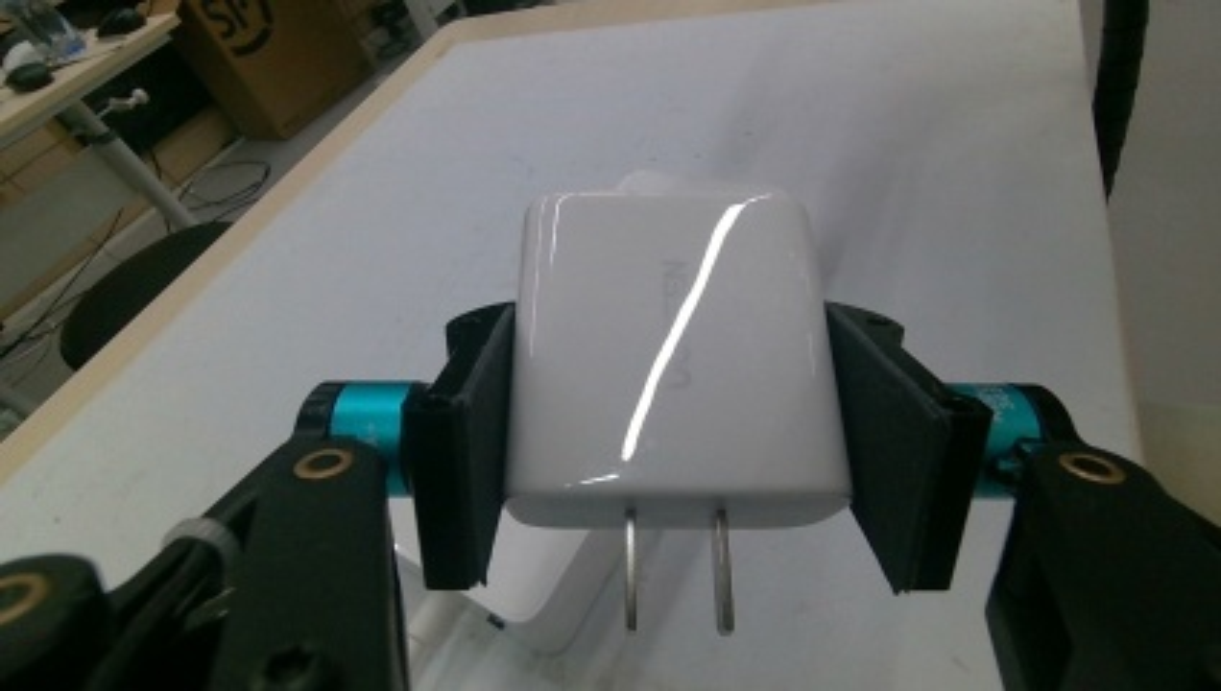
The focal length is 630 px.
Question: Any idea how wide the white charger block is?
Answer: 47 mm

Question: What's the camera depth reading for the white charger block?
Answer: 89 mm

